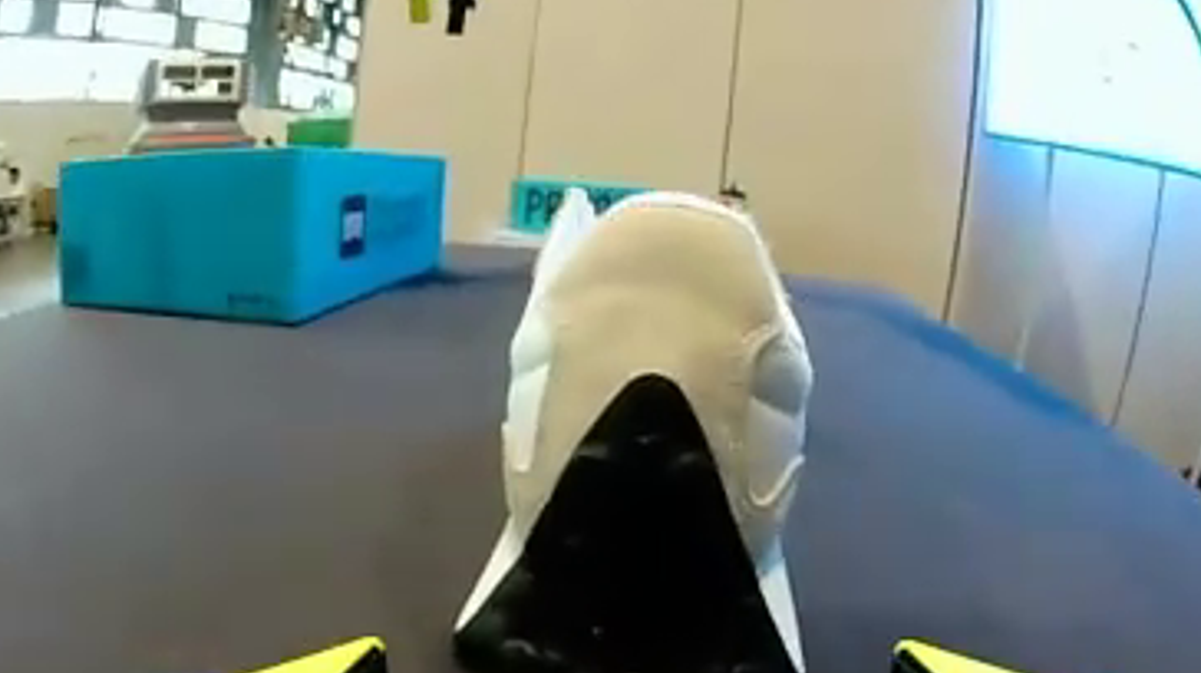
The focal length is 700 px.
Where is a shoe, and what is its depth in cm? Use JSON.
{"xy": [645, 453], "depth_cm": 14.0}
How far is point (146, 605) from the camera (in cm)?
16.5
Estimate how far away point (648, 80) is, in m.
2.288
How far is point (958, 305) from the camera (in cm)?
217.2
